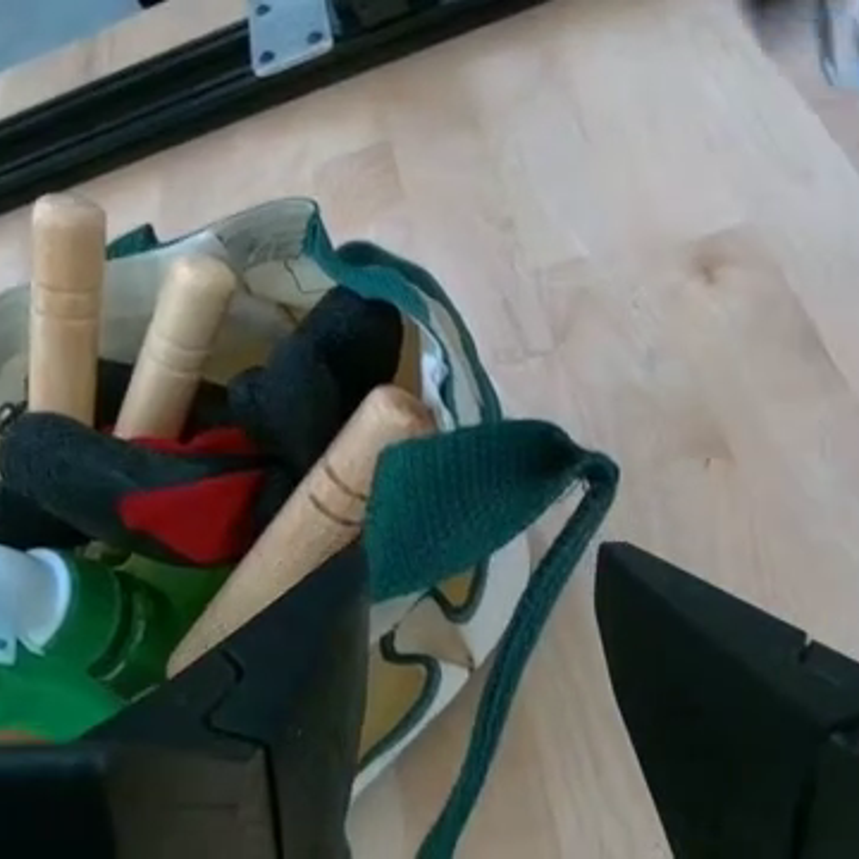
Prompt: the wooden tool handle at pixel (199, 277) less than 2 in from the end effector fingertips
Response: no

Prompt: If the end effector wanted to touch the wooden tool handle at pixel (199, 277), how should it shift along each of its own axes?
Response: left 2.2 in, up 1.2 in, forward 3.1 in

